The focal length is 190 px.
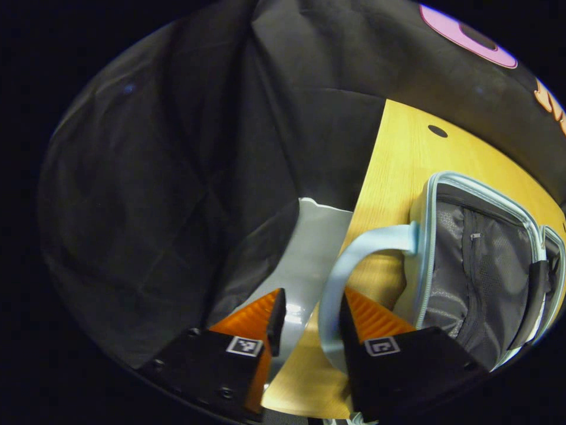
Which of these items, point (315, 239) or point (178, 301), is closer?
point (178, 301)

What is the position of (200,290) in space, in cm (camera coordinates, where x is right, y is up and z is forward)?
(-27.2, -27.5, 51.4)

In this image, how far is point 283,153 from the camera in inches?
23.75

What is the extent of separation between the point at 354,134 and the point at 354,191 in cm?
29.2

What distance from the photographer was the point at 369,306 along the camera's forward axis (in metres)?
0.092

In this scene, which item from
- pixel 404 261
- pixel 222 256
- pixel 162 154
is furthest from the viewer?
pixel 222 256

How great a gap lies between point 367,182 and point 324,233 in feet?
1.990

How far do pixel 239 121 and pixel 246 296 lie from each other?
0.652 metres

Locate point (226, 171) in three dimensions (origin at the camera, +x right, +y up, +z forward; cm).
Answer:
(-15.2, 12.2, 47.6)

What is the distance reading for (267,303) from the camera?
10.8 cm

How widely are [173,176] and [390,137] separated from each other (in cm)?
40.5

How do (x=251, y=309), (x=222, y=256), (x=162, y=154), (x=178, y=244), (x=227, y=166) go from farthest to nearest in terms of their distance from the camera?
1. (x=222, y=256)
2. (x=227, y=166)
3. (x=178, y=244)
4. (x=162, y=154)
5. (x=251, y=309)

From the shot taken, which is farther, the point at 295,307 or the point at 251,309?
the point at 295,307

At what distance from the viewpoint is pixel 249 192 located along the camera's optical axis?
596 mm

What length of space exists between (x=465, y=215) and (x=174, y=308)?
2.115 feet

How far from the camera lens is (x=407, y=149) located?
9.87 inches

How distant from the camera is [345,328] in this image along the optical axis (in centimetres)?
8.3

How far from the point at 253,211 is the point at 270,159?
206 millimetres

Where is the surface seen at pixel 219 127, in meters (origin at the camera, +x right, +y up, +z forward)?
(-0.151, 0.215, 0.373)

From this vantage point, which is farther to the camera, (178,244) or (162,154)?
(178,244)

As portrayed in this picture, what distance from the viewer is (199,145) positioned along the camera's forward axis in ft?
1.131

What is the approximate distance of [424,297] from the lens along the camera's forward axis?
84 millimetres

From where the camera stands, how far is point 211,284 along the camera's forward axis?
1.862 ft
